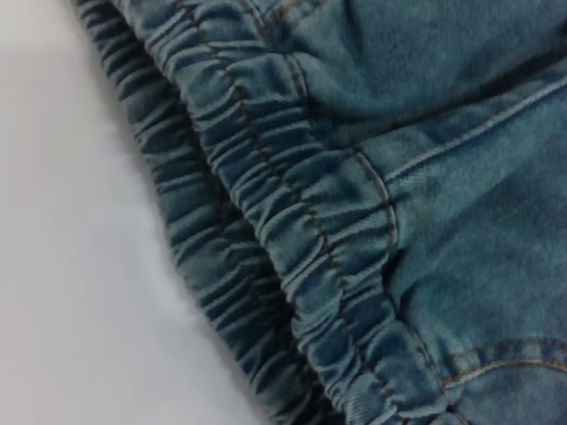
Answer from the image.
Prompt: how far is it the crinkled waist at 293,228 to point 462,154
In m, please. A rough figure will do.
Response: 0.07 meters

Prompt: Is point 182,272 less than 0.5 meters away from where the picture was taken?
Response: yes

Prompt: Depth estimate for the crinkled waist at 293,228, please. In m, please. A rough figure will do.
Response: 0.20 meters

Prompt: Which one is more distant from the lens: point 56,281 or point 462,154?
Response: point 462,154

